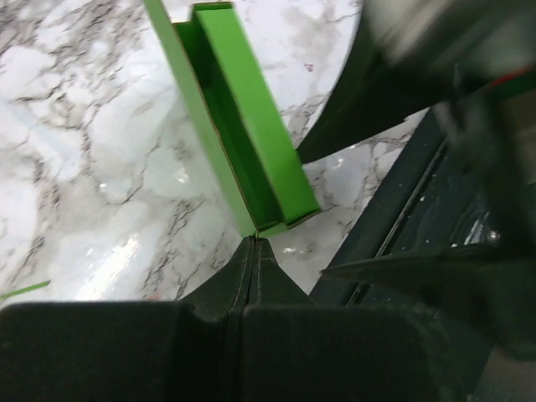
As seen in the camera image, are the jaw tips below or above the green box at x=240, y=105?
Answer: below
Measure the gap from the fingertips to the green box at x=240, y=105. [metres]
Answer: 0.071 m
